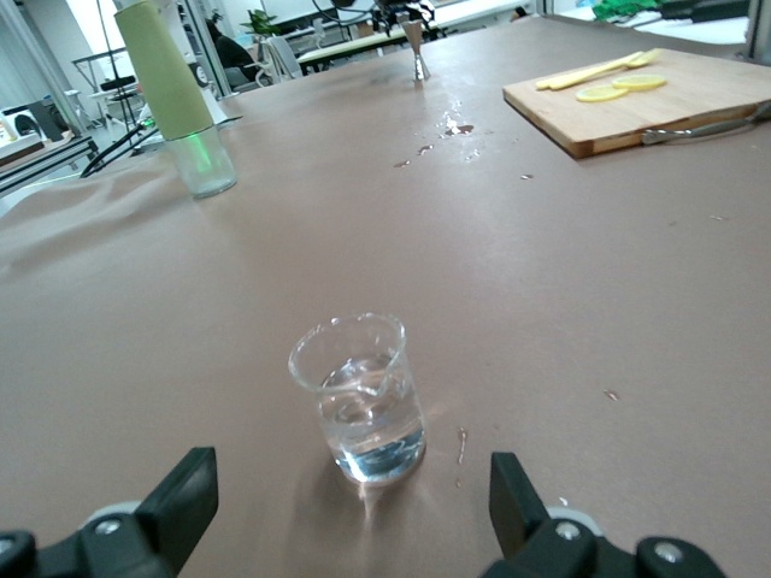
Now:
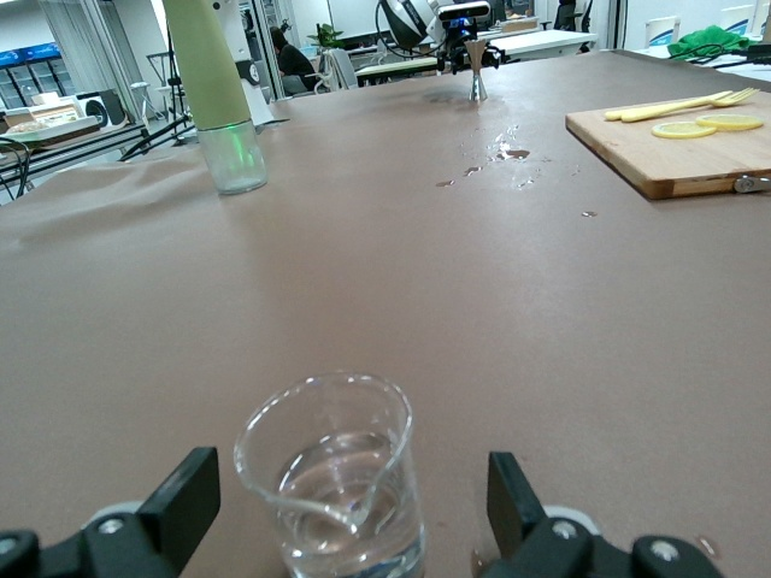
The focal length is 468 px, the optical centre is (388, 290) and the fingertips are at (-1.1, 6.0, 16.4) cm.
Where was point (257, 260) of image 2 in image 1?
[246, 253]
